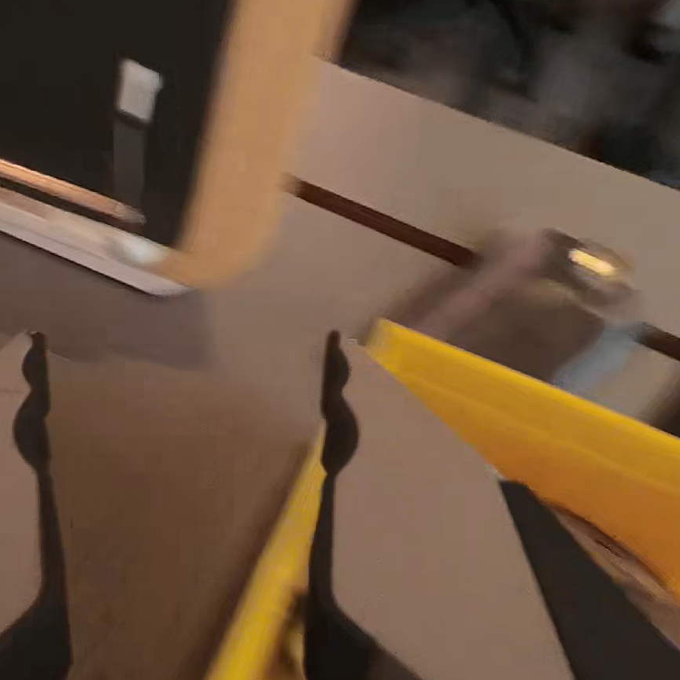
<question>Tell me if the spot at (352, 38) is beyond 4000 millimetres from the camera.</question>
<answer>no</answer>
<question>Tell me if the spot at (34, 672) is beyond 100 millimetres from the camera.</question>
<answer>no</answer>
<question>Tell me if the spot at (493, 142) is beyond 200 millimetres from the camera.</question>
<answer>yes</answer>
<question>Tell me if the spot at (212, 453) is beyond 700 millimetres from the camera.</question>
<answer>no</answer>
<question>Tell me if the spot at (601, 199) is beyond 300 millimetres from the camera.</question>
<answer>yes</answer>
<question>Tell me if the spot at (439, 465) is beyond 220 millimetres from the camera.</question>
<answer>no</answer>
